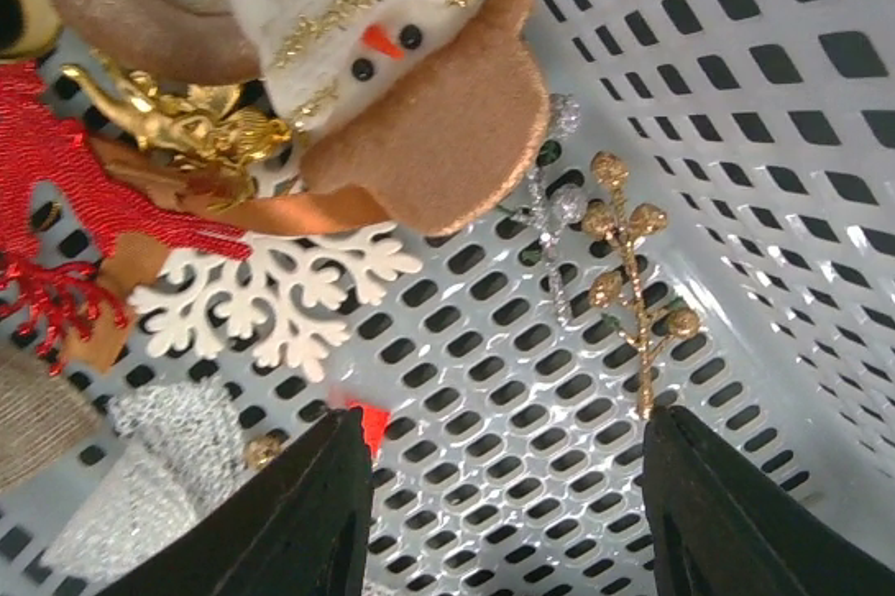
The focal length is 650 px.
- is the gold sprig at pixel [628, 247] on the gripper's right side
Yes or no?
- yes
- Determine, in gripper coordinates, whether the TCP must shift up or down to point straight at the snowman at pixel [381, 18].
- up
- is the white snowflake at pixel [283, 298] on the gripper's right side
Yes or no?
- no
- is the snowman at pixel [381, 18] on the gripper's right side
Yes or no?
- no
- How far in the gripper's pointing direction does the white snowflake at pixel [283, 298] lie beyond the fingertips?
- 7cm
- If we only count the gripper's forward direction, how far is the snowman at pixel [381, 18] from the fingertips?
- 7cm
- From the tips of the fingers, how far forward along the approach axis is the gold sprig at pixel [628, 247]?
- 6cm
